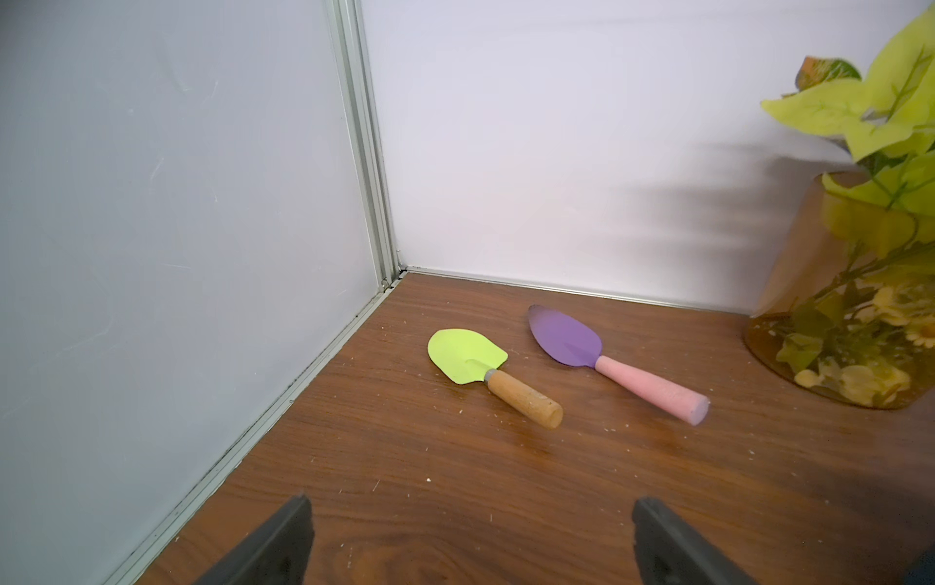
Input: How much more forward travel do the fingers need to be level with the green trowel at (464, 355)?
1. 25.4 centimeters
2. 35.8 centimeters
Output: 1. 25.4 centimeters
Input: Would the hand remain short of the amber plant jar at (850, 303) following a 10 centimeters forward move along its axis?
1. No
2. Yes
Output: 2. Yes
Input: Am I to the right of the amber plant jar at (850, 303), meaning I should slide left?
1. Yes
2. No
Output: 2. No
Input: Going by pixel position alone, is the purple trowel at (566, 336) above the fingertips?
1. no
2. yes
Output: 2. yes
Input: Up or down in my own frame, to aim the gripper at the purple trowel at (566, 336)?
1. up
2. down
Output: 2. down
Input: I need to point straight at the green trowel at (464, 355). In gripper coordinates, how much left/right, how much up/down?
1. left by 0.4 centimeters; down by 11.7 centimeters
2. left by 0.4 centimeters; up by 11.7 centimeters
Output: 1. left by 0.4 centimeters; down by 11.7 centimeters
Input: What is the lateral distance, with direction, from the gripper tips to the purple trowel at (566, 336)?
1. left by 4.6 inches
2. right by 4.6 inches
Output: 2. right by 4.6 inches
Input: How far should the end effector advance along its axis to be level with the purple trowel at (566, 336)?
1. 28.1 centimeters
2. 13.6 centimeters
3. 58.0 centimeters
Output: 1. 28.1 centimeters
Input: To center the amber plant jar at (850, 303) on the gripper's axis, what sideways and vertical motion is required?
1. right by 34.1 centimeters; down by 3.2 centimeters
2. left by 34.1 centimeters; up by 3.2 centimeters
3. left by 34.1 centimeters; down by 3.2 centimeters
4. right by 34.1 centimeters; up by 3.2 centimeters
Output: 1. right by 34.1 centimeters; down by 3.2 centimeters
